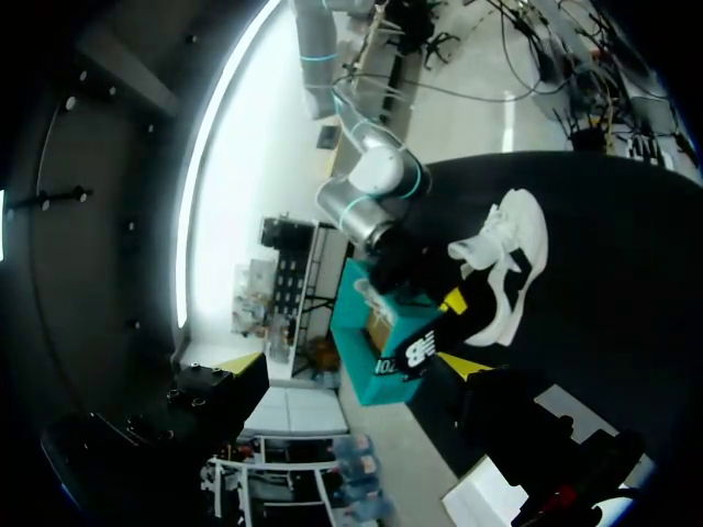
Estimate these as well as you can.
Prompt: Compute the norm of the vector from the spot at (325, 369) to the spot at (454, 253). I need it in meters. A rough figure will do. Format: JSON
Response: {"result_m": 3.31}

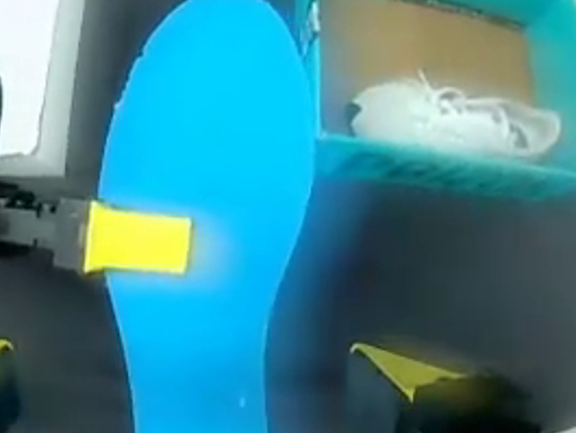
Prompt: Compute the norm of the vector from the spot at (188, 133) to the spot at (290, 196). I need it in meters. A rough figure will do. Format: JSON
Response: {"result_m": 0.05}

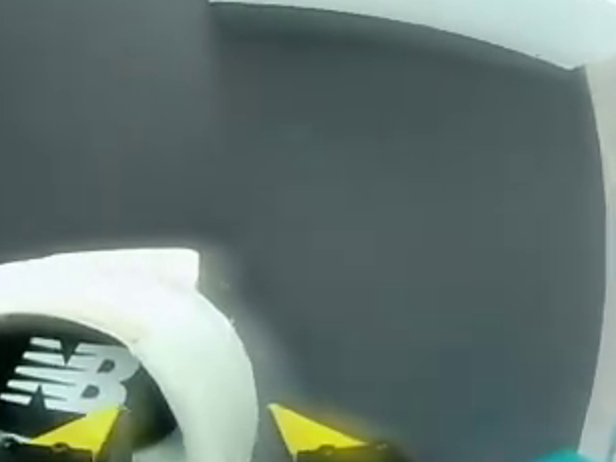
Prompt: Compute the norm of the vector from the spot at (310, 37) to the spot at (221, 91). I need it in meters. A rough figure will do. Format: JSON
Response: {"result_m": 0.06}

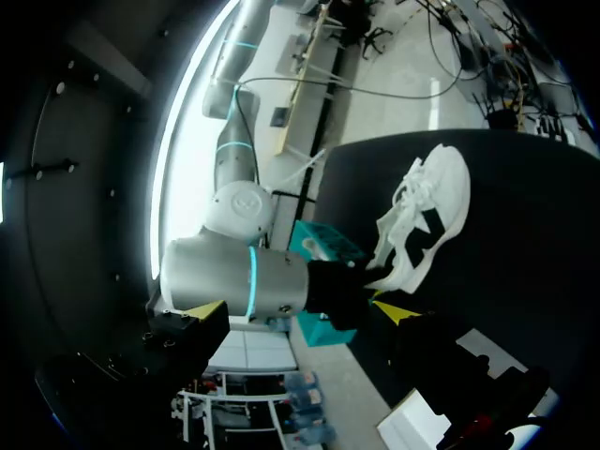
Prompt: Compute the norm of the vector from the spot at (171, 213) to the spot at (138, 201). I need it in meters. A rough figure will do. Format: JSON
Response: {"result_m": 0.65}

